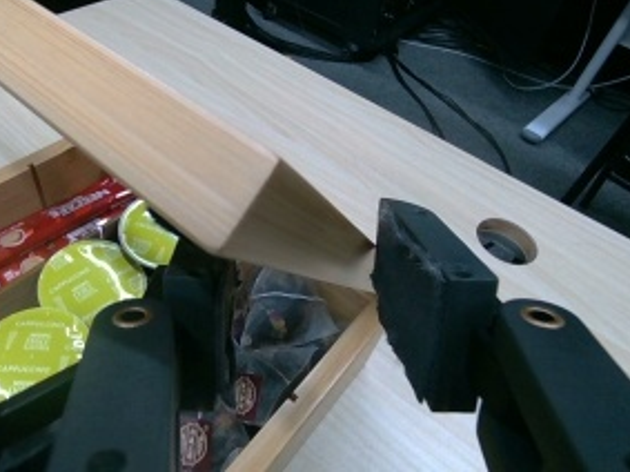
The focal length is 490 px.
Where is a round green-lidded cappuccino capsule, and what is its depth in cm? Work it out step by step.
Pixel: (90, 277)
Edge pixels: (43, 304), (125, 259)
Apparent span = √((125 - 43)² + (304 - 259)²) = 94 px
Real span ≈ 4.5 cm
Distance = focal length · real span / apparent span = 490 · 4.5 / 94 = 23.5 cm
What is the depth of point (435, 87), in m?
1.76
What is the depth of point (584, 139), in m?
1.64
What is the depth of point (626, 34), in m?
1.58
